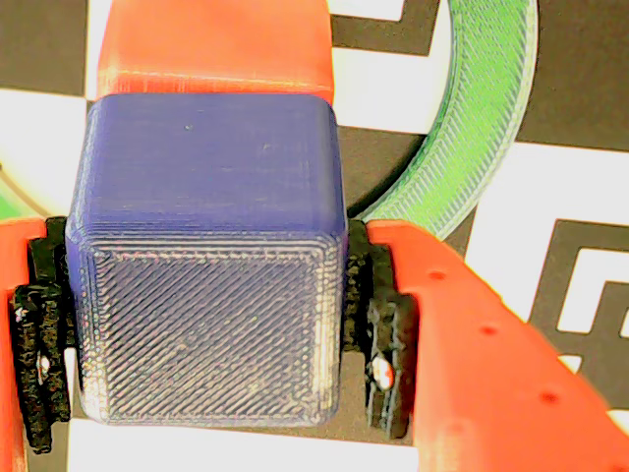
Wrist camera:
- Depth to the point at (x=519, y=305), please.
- ~0.095 m
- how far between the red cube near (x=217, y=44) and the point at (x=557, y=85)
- ~0.042 m
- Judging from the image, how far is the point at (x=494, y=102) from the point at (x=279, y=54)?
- ~0.028 m
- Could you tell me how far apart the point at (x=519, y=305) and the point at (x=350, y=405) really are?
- ~0.031 m
